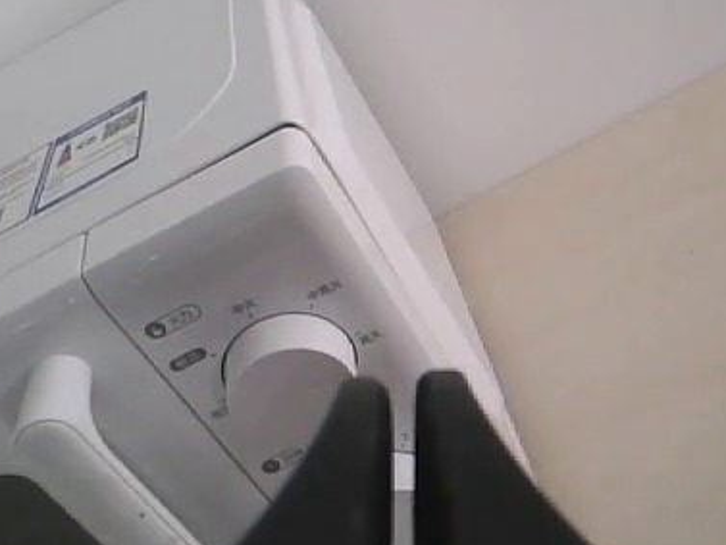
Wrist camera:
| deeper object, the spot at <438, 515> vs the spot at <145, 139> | The spot at <145, 139> |
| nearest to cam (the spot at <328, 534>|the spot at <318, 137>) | The spot at <328, 534> |
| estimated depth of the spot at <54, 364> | 315 millimeters |
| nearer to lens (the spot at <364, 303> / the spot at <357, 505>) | The spot at <357, 505> |
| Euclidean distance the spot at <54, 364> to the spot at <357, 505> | 248 millimeters |
